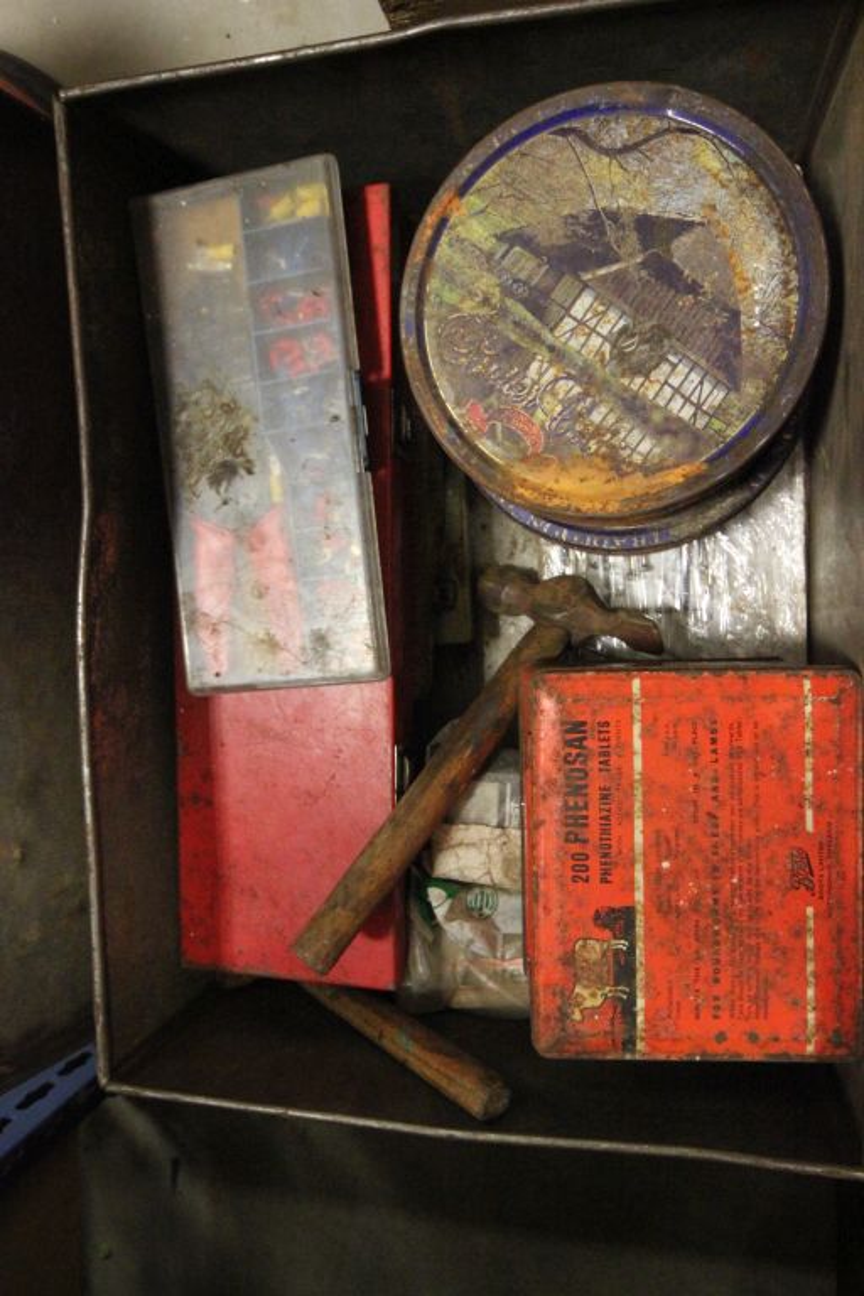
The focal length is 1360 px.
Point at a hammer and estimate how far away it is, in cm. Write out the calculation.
Position in the image: (466, 743)
Edges: (304, 962), (584, 581)
Apparent size = sqrt((584 - 304)**2 + (962 - 581)**2) = 473 px
Physical size ~ 23.0 cm
Depth = focal length * physical size / apparent size = 1360 * 23.0 / 473 = 66.1 cm
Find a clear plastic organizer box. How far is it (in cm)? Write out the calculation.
Position in the image: (260, 429)
Edges: (235, 176), (291, 682)
Apparent size = sqrt((291 - 235)**2 + (682 - 176)**2) = 509 px
Physical size ~ 24.9 cm
Depth = focal length * physical size / apparent size = 1360 * 24.9 / 509 = 66.5 cm
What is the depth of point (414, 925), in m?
0.703
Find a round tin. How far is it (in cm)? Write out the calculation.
Position in the image: (615, 302)
Edges: (493, 495), (733, 113)
Apparent size = sqrt((733 - 493)**2 + (495 - 113)**2) = 451 px
Physical size ~ 20.2 cm
Depth = focal length * physical size / apparent size = 1360 * 20.2 / 451 = 60.9 cm
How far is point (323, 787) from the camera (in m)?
0.688
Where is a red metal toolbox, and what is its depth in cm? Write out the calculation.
Position in the image: (299, 745)
Edges: (265, 974), (387, 191)
Apparent size = sqrt((387 - 265)**2 + (974 - 191)**2) = 792 px
Physical size ~ 40.3 cm
Depth = focal length * physical size / apparent size = 1360 * 40.3 / 792 = 69.2 cm
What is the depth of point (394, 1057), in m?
0.676
